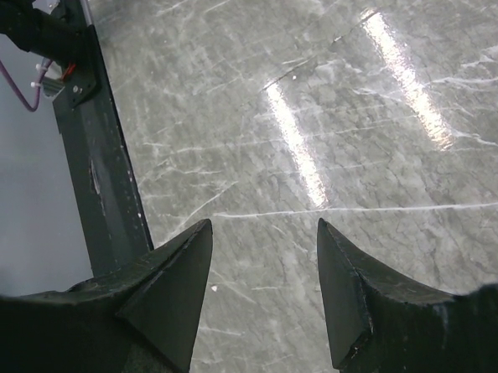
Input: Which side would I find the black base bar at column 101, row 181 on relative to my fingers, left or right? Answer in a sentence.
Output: To grasp the black base bar at column 101, row 181, the jaws have to slide left.
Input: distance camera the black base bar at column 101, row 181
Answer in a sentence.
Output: From where the picture was taken, the black base bar at column 101, row 181 is about 18.6 inches away.
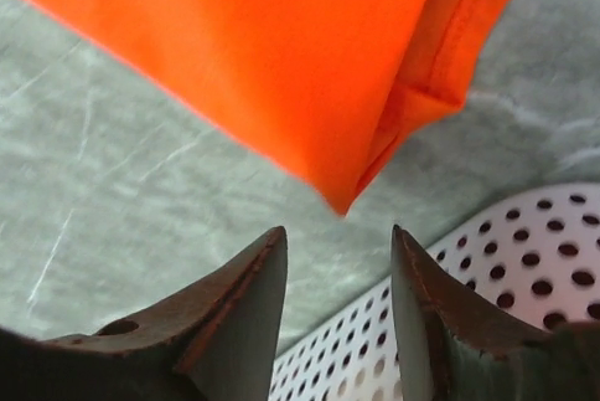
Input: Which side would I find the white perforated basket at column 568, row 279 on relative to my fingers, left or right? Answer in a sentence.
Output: To grasp the white perforated basket at column 568, row 279, the jaws have to slide right.
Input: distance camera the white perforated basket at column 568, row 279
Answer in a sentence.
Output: From where the picture was taken, the white perforated basket at column 568, row 279 is about 5.7 inches away.
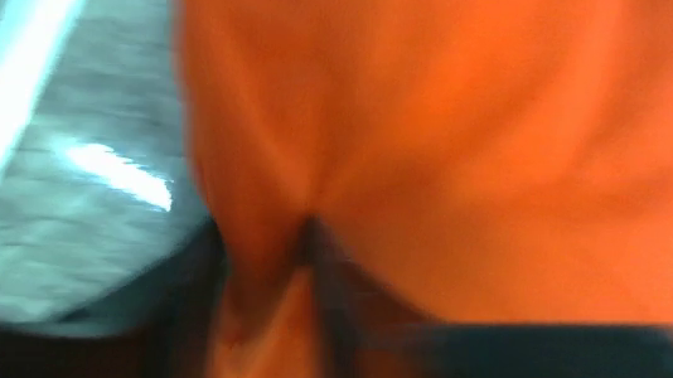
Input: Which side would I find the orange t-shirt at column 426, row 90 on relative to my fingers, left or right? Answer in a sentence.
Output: To grasp the orange t-shirt at column 426, row 90, the jaws have to slide right.
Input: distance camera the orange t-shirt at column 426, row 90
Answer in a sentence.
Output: From where the picture was taken, the orange t-shirt at column 426, row 90 is about 5.3 inches away.
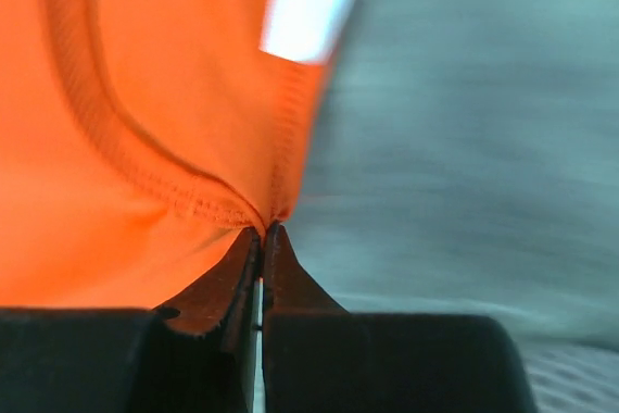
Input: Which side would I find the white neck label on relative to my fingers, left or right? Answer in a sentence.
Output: To grasp the white neck label, the jaws have to slide right.
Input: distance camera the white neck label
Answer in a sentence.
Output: From where the picture was taken, the white neck label is about 5.4 inches away.
